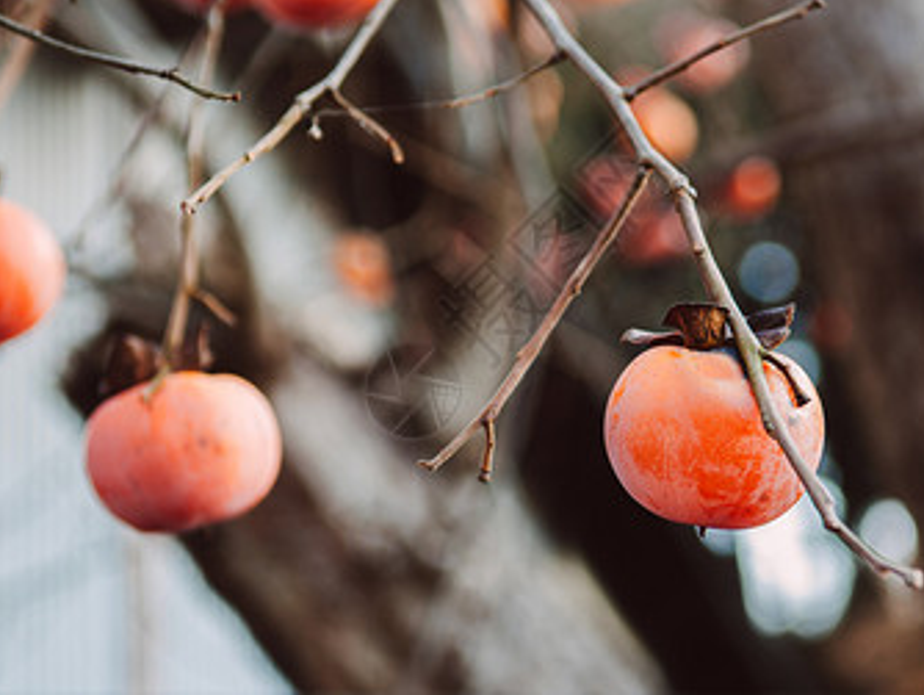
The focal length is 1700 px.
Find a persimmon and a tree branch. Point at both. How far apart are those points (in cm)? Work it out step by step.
Persimmon: at (709, 438), depth ≈ 52.5 cm
Tree branch: at (540, 336), depth ≈ 50.3 cm
Gap across the image ≈ 6.1 cm
Depth gap = 52.5 − 50.3 = 2.2 cm
Straight-line distance = √(gap across the image² + depth gap²) = √(6.1² + 2.2²) = 6.5 cm
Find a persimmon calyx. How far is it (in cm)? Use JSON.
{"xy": [715, 328], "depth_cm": 54.5}
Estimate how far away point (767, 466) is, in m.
0.529
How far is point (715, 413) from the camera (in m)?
0.526
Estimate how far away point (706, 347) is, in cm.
54.6
